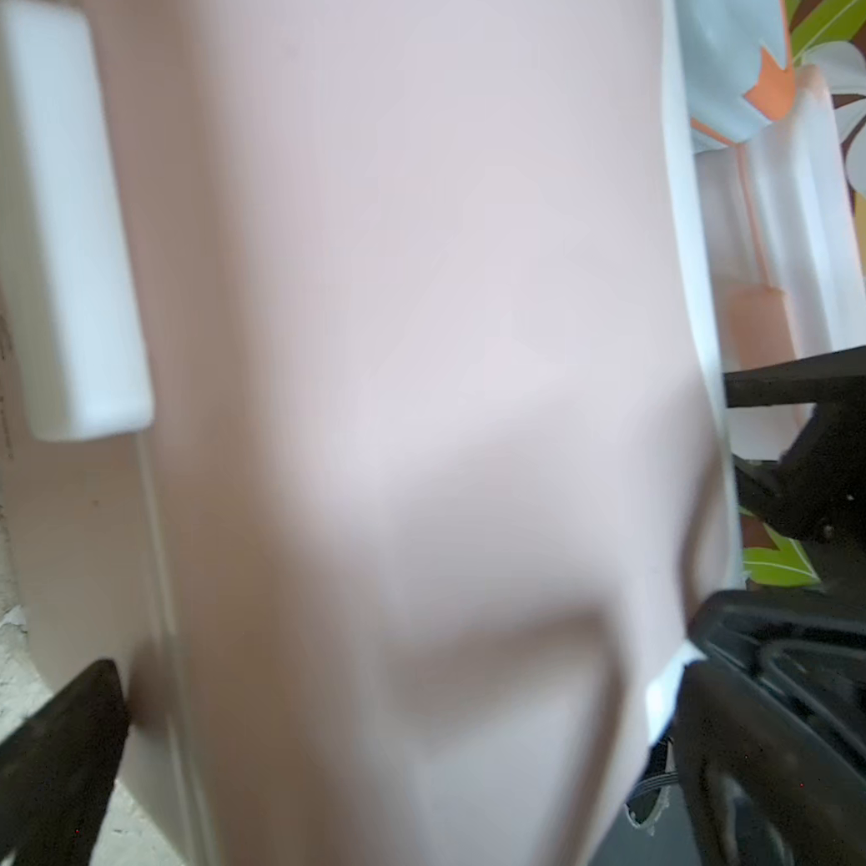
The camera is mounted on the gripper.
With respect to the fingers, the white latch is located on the left.
